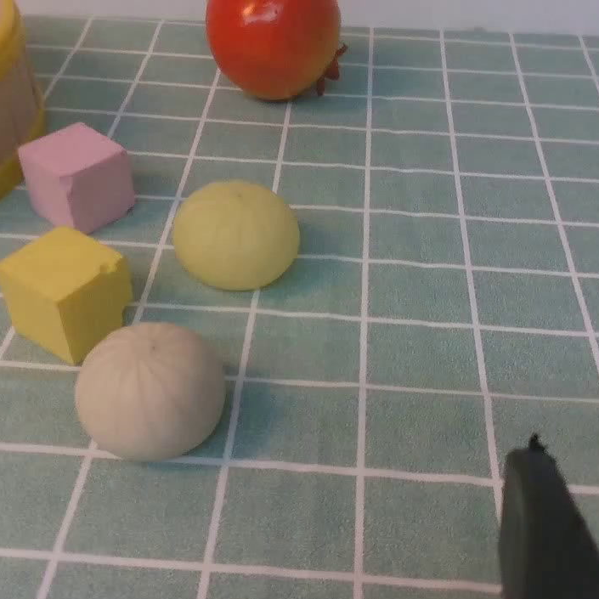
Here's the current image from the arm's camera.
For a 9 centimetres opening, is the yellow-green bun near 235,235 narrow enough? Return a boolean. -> True
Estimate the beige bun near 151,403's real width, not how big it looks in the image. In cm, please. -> Roughly 5 centimetres
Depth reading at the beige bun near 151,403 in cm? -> Roughly 26 centimetres
